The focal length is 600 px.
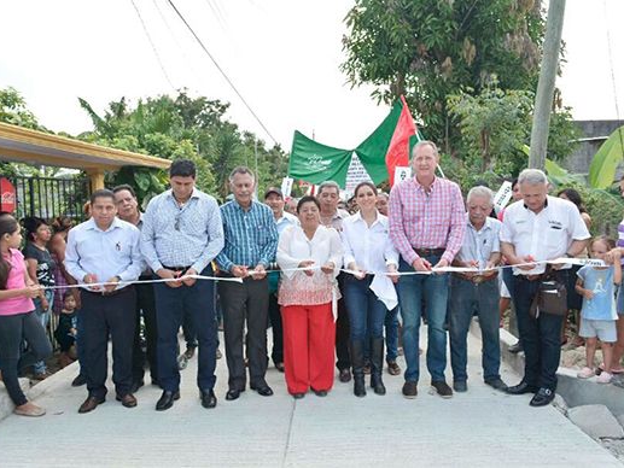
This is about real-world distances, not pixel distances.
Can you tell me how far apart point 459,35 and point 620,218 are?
424 inches

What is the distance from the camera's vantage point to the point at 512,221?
5049 mm

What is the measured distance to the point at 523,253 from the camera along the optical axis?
497cm

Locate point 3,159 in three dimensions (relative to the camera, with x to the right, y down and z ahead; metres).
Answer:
(-3.81, -0.92, 7.44)

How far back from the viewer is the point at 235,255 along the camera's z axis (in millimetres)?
5156

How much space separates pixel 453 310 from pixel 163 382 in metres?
2.53

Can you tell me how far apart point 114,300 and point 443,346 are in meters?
2.76

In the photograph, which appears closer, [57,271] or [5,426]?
[5,426]

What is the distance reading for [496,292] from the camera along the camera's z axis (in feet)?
17.2

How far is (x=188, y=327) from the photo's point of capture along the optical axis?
6.16 m

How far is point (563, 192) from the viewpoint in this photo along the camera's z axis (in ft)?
19.4

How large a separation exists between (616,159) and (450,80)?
7.70 m

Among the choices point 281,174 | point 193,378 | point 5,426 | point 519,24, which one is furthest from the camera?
point 281,174

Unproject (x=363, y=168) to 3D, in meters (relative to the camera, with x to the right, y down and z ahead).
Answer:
(0.87, -1.10, 10.13)

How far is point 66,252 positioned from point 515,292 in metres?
3.75

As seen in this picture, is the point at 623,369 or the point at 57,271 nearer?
the point at 623,369

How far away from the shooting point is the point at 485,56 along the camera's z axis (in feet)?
53.4

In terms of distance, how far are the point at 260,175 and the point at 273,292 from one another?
2650 centimetres

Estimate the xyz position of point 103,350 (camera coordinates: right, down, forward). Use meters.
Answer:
(-1.72, 0.96, 4.96)

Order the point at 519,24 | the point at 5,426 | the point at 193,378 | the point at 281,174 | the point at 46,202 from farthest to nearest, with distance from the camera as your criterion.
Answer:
the point at 281,174 > the point at 519,24 > the point at 46,202 > the point at 193,378 > the point at 5,426

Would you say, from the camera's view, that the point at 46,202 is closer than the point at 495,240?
No

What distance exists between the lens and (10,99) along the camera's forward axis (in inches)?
498

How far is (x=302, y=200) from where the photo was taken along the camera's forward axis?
522cm
